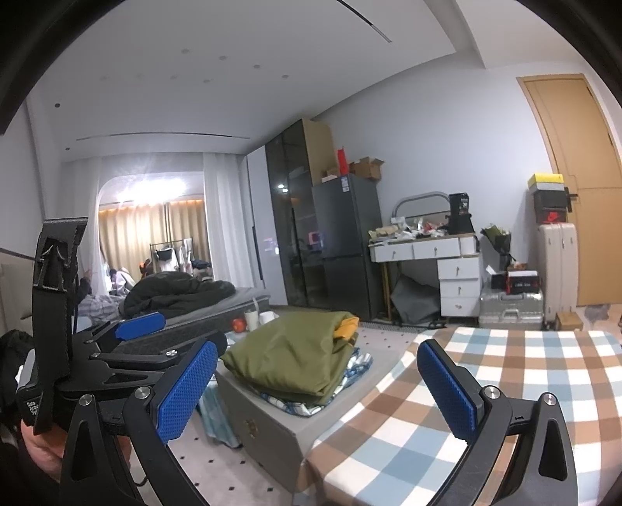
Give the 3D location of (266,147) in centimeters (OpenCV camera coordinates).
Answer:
(-65.4, -159.9, 283.3)

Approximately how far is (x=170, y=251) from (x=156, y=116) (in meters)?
2.071

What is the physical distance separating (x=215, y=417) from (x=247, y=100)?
2636 mm

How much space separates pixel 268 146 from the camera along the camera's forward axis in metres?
2.806

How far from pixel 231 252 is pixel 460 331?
9.632 ft

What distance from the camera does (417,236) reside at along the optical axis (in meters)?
1.723

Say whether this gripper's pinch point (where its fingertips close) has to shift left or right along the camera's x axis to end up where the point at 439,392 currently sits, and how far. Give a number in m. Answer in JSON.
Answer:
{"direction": "right", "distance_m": 0.054}

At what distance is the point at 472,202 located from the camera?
5.494 ft

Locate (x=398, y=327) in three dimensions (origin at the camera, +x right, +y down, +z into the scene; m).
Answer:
(0.670, 0.473, 1.810)

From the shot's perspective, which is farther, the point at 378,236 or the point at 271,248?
the point at 271,248

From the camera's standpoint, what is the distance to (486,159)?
4.947 ft

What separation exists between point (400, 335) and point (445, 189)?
1319mm

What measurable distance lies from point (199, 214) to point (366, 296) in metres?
3.207

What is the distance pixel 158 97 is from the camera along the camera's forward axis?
140.7cm

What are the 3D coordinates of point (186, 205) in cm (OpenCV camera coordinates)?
(-223.0, -108.1, 360.5)

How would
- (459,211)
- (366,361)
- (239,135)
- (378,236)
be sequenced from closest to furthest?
(366,361)
(459,211)
(378,236)
(239,135)

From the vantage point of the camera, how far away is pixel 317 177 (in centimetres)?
241.3

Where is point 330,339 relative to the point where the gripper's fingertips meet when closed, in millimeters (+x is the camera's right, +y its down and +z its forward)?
(24, 85, 271)

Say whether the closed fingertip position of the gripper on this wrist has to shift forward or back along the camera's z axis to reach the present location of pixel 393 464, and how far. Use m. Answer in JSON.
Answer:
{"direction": "forward", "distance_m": 0.092}

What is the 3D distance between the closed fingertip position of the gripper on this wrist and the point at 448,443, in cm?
29.4

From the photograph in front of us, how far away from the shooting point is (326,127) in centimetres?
258.7

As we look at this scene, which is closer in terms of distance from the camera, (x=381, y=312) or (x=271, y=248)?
(x=381, y=312)

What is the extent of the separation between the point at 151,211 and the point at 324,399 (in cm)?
425.2

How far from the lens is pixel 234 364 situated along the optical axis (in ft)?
1.419

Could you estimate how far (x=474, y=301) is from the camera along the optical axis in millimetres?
1400

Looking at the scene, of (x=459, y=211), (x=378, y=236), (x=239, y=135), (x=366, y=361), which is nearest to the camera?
(x=366, y=361)

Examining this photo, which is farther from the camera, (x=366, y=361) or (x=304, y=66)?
(x=304, y=66)
